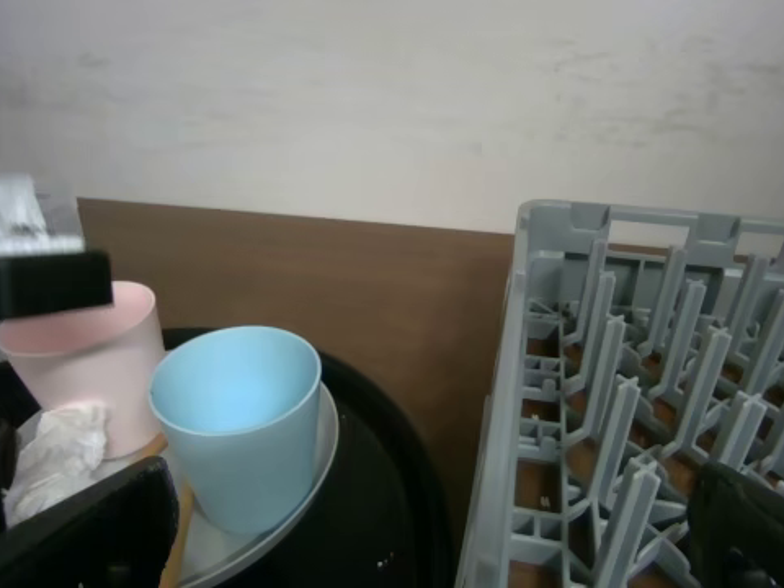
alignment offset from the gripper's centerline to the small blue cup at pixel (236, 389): 10.0cm left, 9.1cm down
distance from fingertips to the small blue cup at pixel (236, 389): 20.9cm
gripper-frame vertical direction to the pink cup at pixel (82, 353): down
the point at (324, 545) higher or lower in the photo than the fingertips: lower
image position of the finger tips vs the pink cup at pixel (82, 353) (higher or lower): lower
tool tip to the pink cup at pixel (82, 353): 23.7cm
